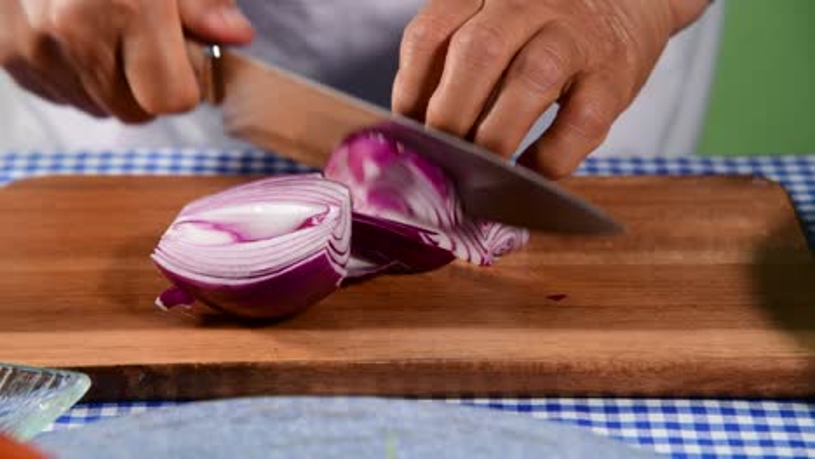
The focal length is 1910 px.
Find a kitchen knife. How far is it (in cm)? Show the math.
Location: (340, 115)
Endpoints: (194, 66), (619, 226)
Span in the image = √((619 − 194)² + (226 − 66)²) = 454 px
True span ≈ 18.0 cm
Depth = focal length × true span ÷ span in the image = 1910 × 18.0 ÷ 454 = 75.7 cm
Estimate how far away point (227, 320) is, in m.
0.732
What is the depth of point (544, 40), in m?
0.752
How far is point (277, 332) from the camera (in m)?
0.725
